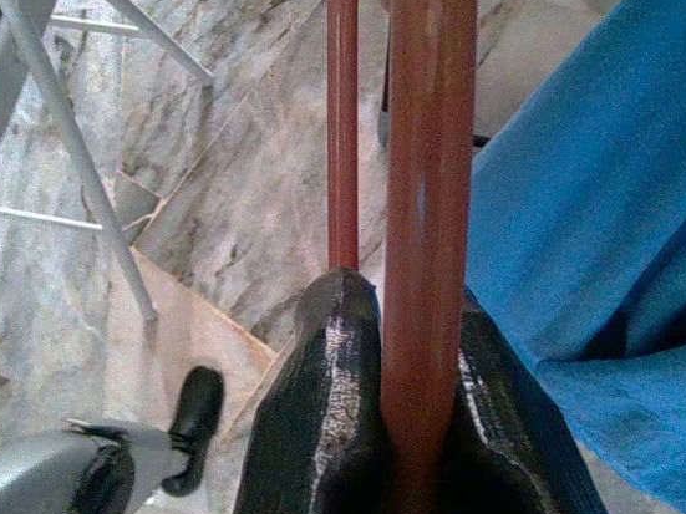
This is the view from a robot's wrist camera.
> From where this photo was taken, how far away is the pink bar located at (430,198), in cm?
From the viewpoint of this photo, the pink bar located at (430,198) is 5.7 centimeters away.
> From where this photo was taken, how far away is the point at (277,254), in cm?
The camera sees the point at (277,254) at a depth of 80.5 centimeters.
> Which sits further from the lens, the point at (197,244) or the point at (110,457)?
Between the point at (197,244) and the point at (110,457), the one that lies farther from the camera is the point at (197,244).
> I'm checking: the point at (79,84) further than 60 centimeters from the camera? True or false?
true
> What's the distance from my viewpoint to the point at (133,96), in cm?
Relative to the camera, the point at (133,96) sits at a depth of 88.1 centimeters.
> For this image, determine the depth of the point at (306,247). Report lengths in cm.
The distance between the lens and the point at (306,247) is 80.3 centimeters.
